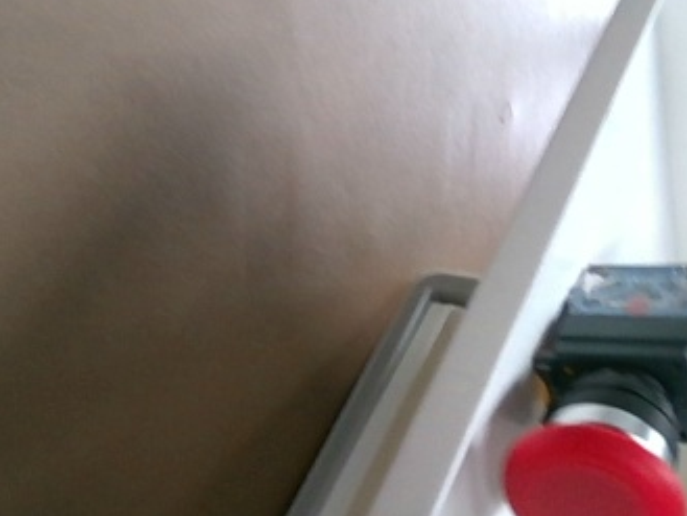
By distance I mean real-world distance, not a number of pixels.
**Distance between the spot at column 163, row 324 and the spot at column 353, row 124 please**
~13.3 centimeters

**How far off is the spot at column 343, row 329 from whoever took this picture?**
~39.2 centimeters

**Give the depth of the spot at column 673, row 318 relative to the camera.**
~18.5 centimeters

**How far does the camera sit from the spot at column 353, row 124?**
~36.9 centimeters

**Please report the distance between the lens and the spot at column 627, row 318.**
~18.8 centimeters

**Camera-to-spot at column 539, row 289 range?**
~17.0 centimeters

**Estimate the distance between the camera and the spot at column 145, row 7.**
~26.4 centimeters

